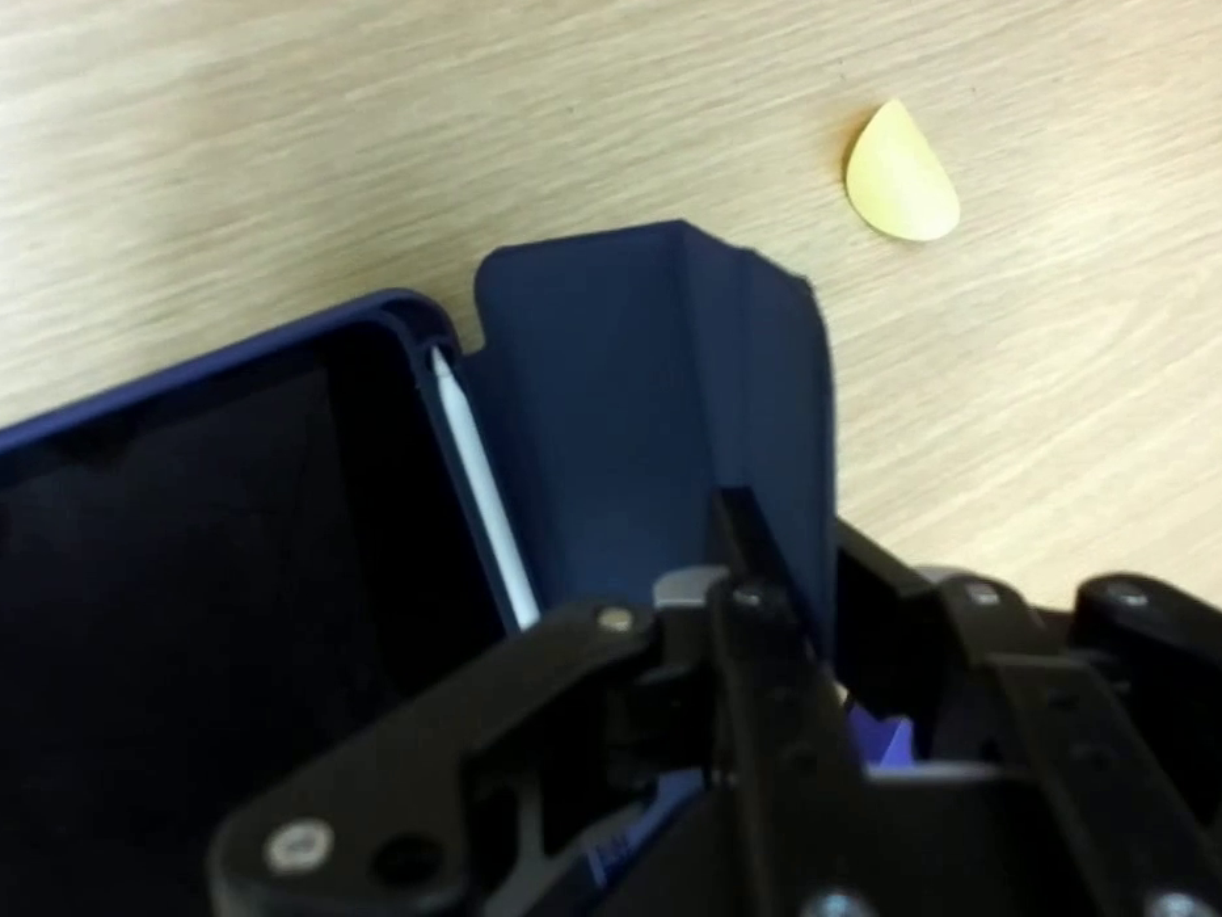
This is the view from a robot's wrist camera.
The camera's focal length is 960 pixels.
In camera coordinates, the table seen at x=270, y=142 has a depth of 24 centimeters.
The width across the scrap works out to 4 centimeters.
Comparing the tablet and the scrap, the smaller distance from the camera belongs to the tablet.
